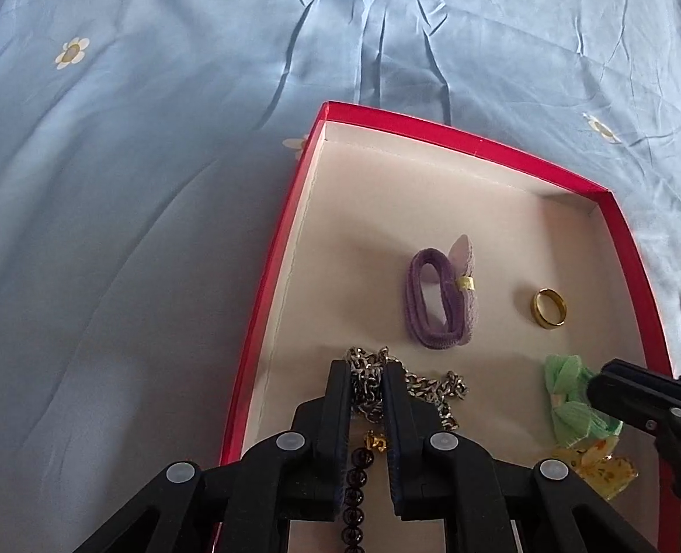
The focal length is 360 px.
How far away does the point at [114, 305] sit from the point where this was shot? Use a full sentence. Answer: The point at [114, 305] lies at roughly 13.1 cm from the camera.
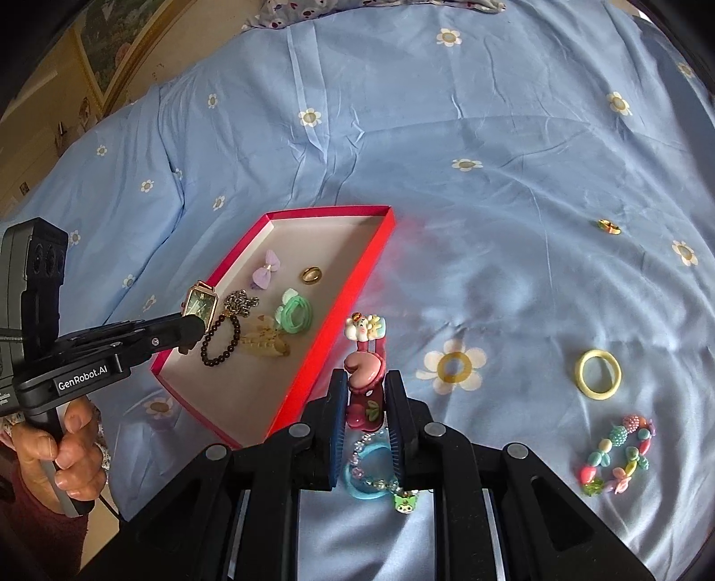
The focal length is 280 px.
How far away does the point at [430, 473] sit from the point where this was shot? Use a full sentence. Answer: The point at [430, 473] lies at roughly 6.2 cm from the camera.
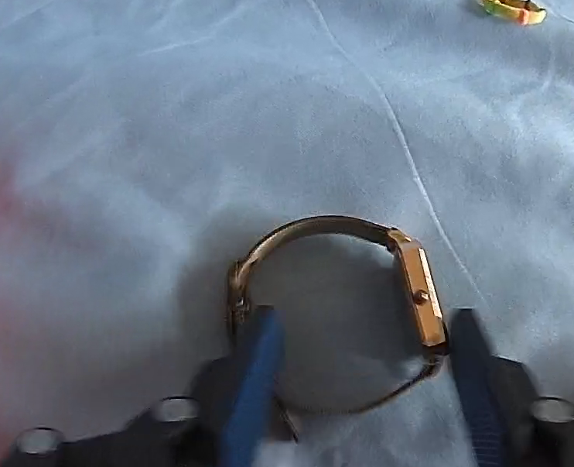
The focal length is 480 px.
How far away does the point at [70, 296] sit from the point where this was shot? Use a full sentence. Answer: The point at [70, 296] lies at roughly 14.0 cm from the camera.
